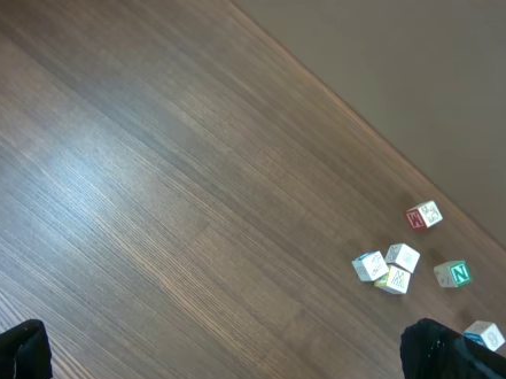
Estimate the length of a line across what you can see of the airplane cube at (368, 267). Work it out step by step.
Physical span ≈ 3.9 cm
Edges: (357, 273), (383, 260)
Span in pixels = √((383 − 357)² + (273 − 260)²) = 29 px
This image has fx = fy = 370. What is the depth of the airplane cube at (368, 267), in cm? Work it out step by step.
Depth = focal length × physical span / span in pixels = 370 × 3.9 / 29 = 49.8 cm
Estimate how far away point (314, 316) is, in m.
0.488
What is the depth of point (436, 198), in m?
0.571
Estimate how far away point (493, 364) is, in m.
0.069
